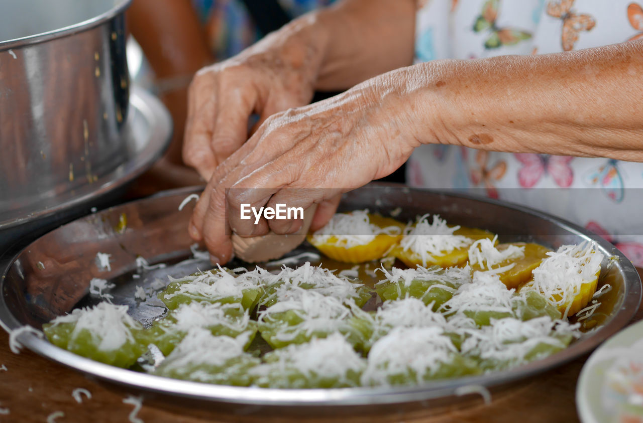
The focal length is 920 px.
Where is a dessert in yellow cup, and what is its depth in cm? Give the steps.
Location: (436, 243)
Edge pixels: (393, 249), (493, 236)
Size in the image = √((493 - 393)² + (249 - 236)²) = 101 px
True size ≈ 6.0 cm
Depth = focal length · true size / size in the image = 920 · 6.0 / 101 = 54.7 cm
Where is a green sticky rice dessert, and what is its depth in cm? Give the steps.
Location: (415, 359)
Edge pixels: (367, 361), (473, 360)
Size in the image = √((473 - 367)² + (361 - 360)²) = 106 px
True size ≈ 4.7 cm
Depth = focal length · true size / size in the image = 920 · 4.7 / 106 = 40.8 cm
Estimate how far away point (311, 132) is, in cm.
51.0
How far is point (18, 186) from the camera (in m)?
0.531
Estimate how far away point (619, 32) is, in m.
0.559
